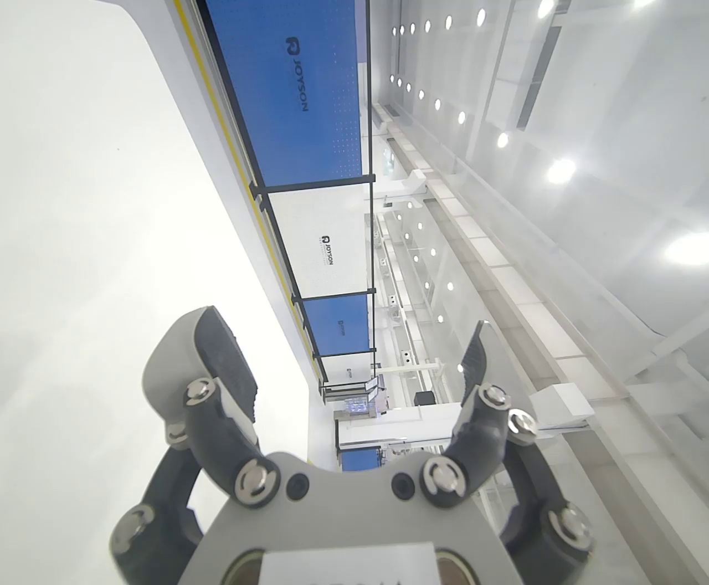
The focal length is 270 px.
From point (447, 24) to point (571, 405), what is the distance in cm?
695.8

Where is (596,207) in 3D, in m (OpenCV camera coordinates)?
(2.796, -1.150, 2.769)

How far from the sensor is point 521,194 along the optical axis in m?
3.768

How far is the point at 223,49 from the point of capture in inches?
62.57

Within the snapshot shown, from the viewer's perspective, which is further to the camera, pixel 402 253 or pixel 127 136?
pixel 402 253

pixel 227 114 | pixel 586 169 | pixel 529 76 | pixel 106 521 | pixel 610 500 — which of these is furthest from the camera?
pixel 529 76

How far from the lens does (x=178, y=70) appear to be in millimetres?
1294

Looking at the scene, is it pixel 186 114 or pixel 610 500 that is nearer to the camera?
pixel 186 114

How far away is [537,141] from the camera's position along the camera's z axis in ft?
11.055

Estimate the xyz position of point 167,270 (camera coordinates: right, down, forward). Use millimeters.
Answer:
(-215, -45, 295)

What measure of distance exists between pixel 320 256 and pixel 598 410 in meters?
3.465

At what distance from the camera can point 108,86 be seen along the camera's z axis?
231mm

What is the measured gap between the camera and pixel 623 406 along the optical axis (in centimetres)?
267.9

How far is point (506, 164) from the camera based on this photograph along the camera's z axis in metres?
3.959

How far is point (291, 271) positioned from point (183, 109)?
1616 millimetres

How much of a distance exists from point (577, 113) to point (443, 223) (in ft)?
9.031

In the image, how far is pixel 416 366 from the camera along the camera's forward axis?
5.453m

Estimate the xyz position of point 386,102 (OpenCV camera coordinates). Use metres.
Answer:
(1.149, -6.252, 7.539)

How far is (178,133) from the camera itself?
0.339 metres

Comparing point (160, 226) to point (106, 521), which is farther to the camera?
point (160, 226)

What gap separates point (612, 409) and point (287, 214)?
401.5cm

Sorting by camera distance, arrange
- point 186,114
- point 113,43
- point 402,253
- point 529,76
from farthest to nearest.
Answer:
point 402,253, point 529,76, point 186,114, point 113,43

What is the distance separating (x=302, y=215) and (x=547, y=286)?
3537 mm
